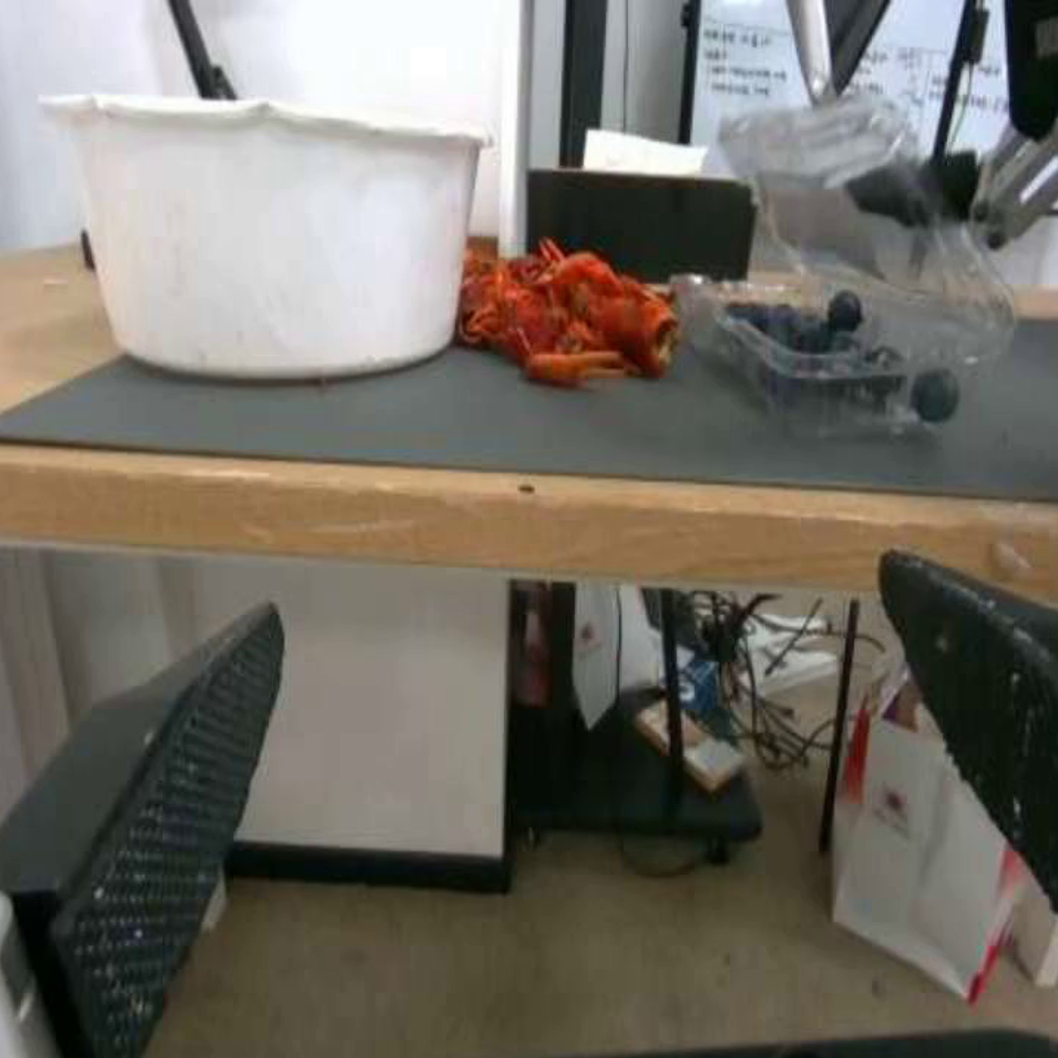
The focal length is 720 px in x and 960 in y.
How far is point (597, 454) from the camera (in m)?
0.28
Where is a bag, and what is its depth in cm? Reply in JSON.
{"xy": [928, 881], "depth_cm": 103.7}
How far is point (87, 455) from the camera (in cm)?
25.8
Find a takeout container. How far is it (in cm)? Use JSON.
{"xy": [274, 238], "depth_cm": 31.2}
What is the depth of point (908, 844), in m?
1.05
